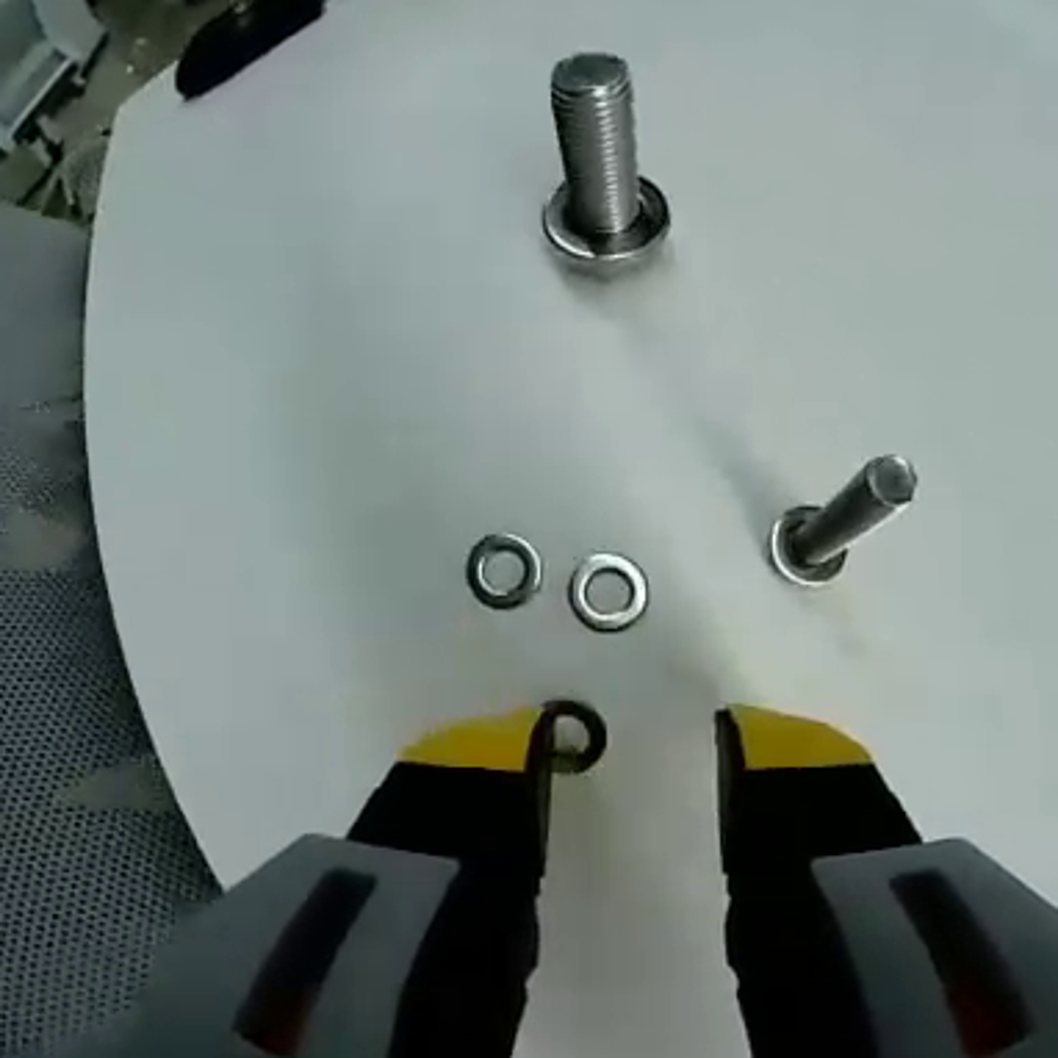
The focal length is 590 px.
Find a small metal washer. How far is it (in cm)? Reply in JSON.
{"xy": [602, 566], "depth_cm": 14.2}
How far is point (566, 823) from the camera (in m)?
0.122
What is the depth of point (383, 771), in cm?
12.8
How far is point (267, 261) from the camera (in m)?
0.187
